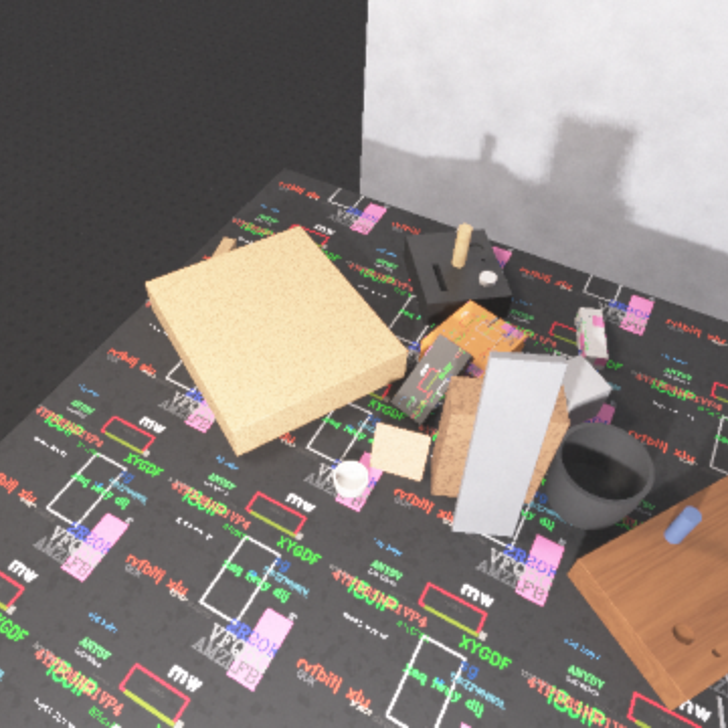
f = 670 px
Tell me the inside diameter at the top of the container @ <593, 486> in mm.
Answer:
74
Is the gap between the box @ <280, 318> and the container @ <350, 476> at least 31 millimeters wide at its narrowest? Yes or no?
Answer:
yes
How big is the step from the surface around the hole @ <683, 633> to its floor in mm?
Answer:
5
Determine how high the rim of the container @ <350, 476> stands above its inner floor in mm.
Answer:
12
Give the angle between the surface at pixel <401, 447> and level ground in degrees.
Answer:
70
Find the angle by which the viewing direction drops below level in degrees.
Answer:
51
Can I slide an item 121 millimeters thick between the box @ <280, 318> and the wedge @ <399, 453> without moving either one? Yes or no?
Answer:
no
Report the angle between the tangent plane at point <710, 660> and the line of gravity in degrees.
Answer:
87
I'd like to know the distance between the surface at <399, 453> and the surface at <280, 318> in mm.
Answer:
197
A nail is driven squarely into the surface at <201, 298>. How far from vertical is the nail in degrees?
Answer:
0
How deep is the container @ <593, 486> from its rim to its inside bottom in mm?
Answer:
56
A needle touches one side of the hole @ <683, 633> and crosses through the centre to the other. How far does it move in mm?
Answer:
17
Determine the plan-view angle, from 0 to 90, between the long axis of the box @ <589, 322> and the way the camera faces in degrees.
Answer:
4
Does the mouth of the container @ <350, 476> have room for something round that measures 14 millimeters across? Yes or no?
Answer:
yes
